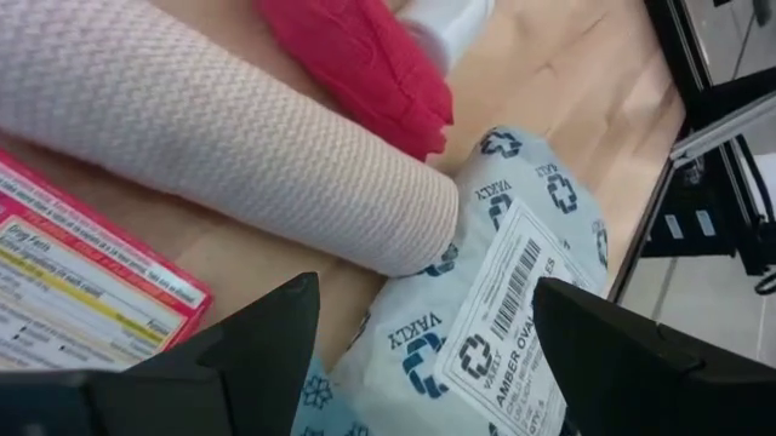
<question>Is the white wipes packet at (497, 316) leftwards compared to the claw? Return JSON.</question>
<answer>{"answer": false}</answer>
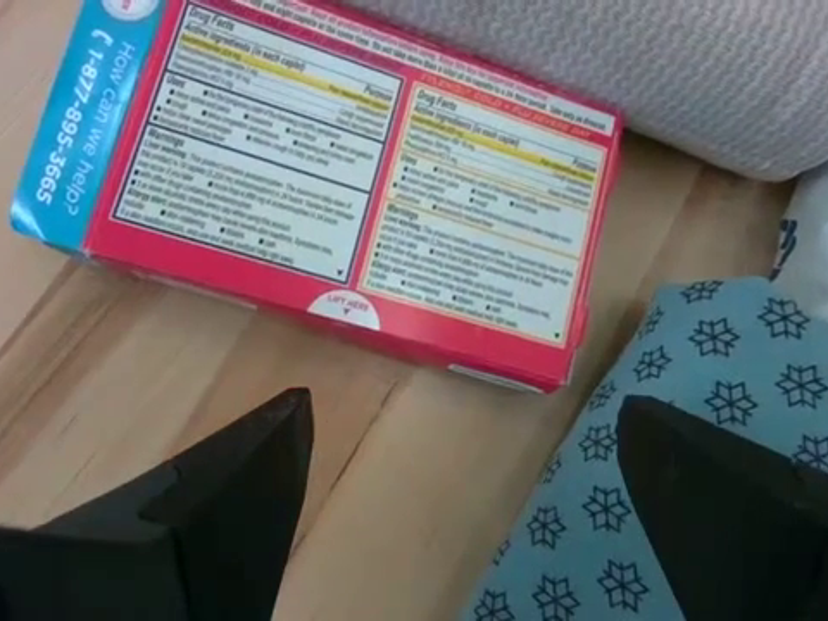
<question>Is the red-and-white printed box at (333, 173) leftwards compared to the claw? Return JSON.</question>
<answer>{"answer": true}</answer>
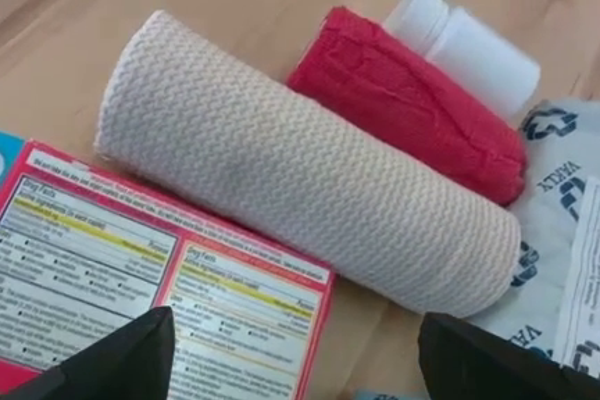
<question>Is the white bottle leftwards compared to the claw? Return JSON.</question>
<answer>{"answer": false}</answer>
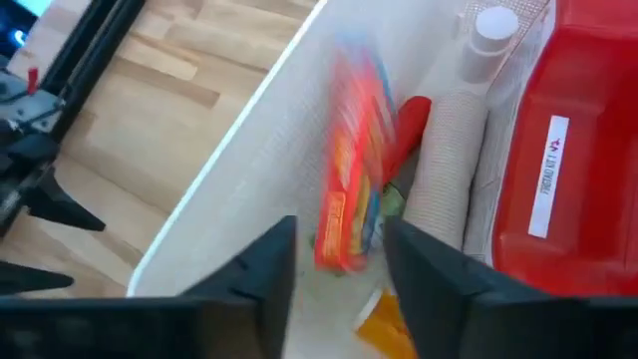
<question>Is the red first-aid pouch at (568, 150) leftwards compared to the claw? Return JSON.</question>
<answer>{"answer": false}</answer>
